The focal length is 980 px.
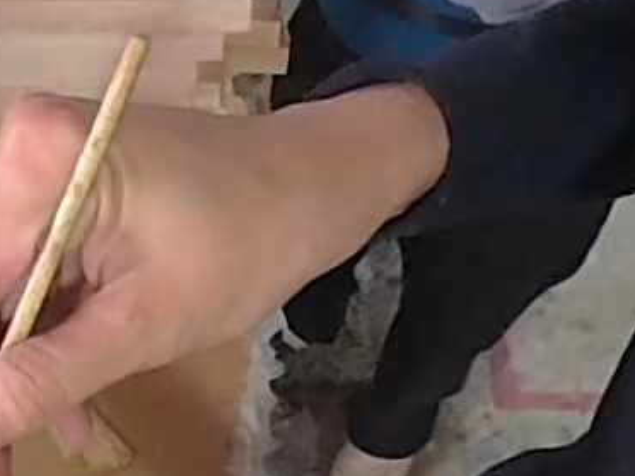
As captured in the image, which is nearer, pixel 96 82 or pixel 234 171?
pixel 234 171

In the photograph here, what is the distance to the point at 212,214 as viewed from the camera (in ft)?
0.76

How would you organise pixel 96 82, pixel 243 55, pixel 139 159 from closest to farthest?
pixel 139 159
pixel 96 82
pixel 243 55

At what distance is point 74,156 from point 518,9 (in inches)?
18.11

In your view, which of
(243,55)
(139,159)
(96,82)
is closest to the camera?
(139,159)

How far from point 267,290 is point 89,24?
0.51 m

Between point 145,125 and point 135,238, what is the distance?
27 mm

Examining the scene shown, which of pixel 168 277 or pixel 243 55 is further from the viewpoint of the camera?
pixel 243 55

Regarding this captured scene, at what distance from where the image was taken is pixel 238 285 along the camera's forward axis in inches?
9.35

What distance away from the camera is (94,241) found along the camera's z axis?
0.23 meters

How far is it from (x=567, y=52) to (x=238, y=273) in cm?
16.9

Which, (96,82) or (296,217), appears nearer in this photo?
(296,217)

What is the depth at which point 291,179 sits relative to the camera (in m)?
0.24

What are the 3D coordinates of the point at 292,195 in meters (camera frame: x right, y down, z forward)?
(-0.007, -0.011, 0.243)

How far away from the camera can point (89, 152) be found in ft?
0.70

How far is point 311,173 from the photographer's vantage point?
0.25 m

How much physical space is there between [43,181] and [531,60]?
7.61 inches

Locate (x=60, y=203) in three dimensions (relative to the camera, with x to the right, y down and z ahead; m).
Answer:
(-0.059, -0.008, 0.218)

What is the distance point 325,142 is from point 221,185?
0.04 m

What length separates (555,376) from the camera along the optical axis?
5.321 feet

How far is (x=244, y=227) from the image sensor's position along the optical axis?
0.775 ft

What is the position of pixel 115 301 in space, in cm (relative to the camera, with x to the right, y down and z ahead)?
(-4.9, 1.5, 23.0)

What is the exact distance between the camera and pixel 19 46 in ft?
2.32
